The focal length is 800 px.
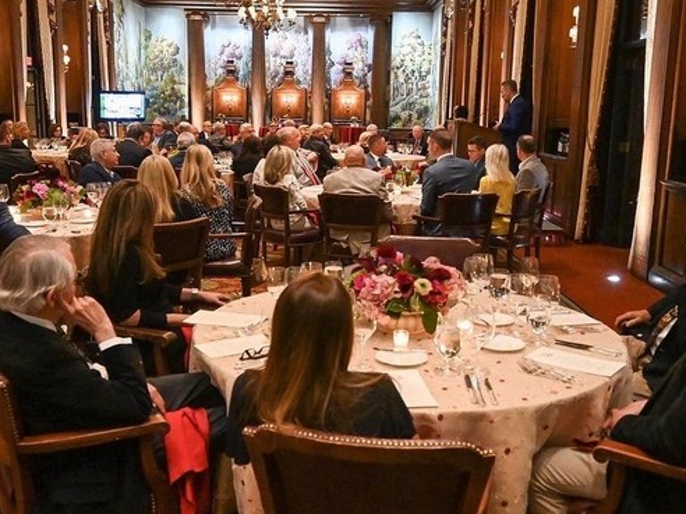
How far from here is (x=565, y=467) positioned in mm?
2428

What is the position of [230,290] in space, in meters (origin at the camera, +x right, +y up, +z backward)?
(-0.98, -0.29, -6.98)

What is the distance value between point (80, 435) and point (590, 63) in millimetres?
8509

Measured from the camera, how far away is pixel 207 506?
2.59 meters

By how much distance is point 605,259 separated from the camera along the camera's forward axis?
8.59 m

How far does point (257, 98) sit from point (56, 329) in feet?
62.7

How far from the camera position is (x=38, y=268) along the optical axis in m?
2.19

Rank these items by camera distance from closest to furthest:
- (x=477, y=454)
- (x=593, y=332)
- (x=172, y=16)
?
(x=477, y=454)
(x=593, y=332)
(x=172, y=16)

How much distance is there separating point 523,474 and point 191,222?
104 inches

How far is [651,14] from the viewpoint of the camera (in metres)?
7.72

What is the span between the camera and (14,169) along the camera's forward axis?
26.7ft

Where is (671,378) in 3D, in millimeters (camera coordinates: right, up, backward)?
(904, -334, -2221)

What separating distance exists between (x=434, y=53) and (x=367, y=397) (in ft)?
66.7

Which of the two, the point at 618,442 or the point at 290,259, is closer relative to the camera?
the point at 618,442

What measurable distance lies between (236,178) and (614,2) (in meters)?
4.63

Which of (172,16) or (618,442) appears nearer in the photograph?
(618,442)

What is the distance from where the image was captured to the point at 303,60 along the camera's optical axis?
2141 cm

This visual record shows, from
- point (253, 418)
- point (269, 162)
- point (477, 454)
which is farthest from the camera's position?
point (269, 162)

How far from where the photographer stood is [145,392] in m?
2.35

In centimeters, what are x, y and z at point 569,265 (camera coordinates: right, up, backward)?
(232, -9, -823)

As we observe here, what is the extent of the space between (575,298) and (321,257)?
2.47m

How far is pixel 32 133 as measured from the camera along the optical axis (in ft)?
45.8
